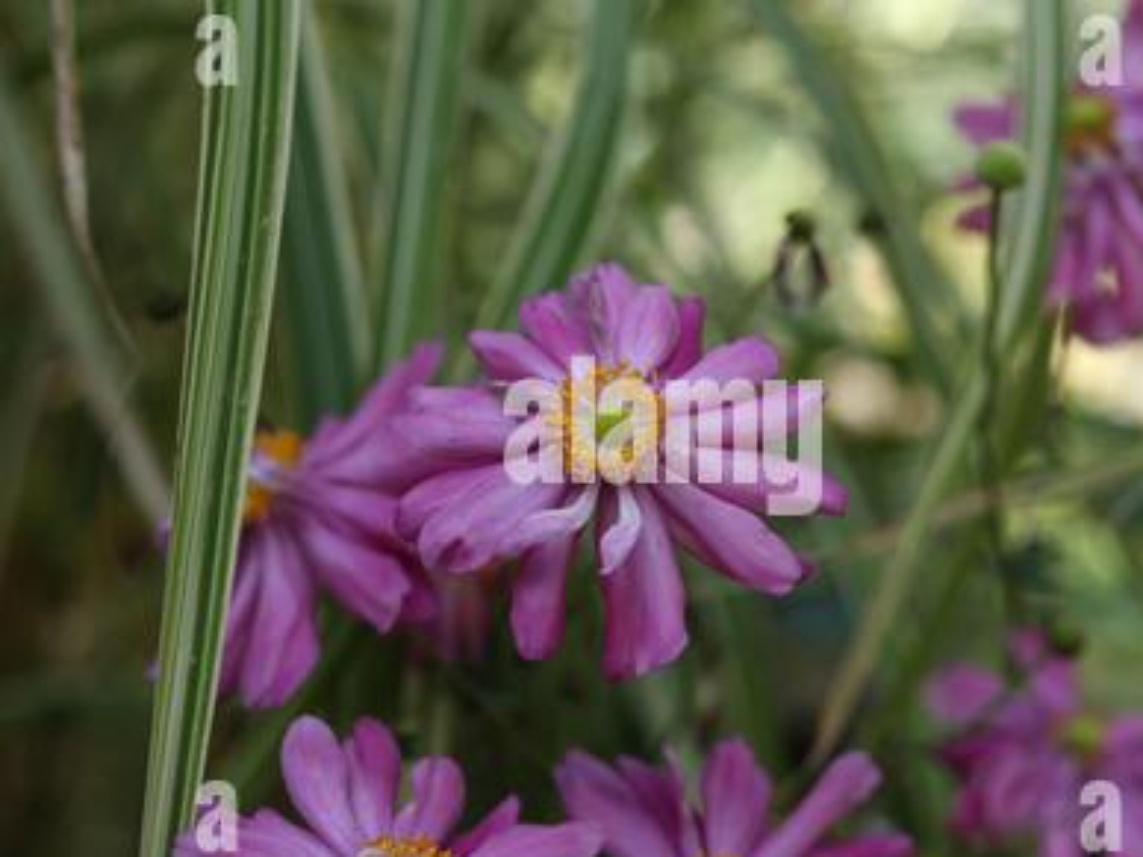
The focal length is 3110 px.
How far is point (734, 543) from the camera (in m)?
0.457
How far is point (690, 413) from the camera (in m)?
0.465
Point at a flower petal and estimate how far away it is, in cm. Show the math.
Location: (729, 540)
Endpoints: (655, 490), (796, 584)
Apparent size = √((796 - 655)² + (584 - 490)²) = 169 px
Physical size ≈ 2.5 cm
Depth = focal length · physical size / apparent size = 3110 · 2.5 / 169 = 46.0 cm
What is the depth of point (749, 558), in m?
0.456
